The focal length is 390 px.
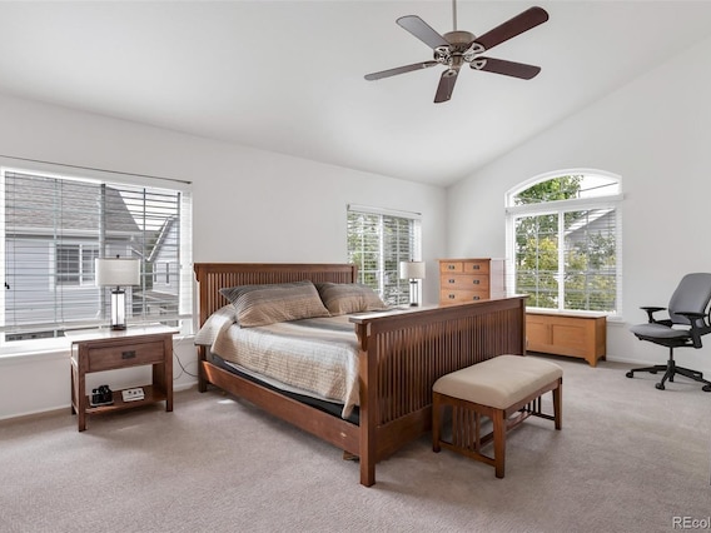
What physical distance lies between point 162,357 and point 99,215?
54.3 inches

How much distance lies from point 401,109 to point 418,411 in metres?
3.11

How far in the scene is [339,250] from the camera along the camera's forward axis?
5155mm

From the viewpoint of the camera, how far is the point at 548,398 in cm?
358

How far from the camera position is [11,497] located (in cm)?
203

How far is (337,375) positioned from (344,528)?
2.48 feet

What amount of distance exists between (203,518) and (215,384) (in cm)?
178

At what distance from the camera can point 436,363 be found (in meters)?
2.68

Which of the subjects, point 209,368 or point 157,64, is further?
point 209,368

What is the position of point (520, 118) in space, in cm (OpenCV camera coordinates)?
(205, -185, 493)

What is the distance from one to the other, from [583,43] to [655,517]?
3.95 meters

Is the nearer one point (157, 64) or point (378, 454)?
point (378, 454)

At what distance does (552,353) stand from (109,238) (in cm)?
514

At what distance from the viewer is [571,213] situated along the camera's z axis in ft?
17.5

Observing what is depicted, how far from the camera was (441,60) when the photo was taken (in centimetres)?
238

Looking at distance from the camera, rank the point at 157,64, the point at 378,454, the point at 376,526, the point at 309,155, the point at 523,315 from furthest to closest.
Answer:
the point at 309,155, the point at 523,315, the point at 157,64, the point at 378,454, the point at 376,526

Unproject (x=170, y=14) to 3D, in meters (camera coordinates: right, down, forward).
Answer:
(-1.20, -1.63, 2.55)

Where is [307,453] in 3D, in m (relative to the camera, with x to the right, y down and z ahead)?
(-0.31, 1.19, 2.50)

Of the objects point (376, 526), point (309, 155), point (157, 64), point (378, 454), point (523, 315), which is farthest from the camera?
point (309, 155)

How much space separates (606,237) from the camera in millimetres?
5041

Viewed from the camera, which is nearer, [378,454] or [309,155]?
[378,454]

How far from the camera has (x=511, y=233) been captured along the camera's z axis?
19.5 ft

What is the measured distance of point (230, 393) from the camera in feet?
11.8
